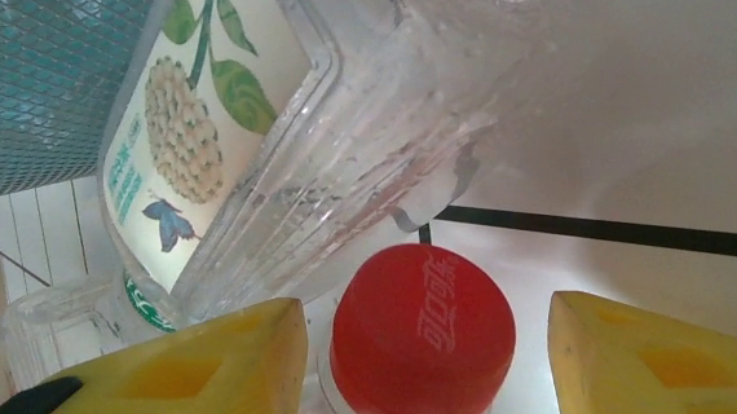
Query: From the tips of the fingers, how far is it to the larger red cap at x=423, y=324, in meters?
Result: 0.014
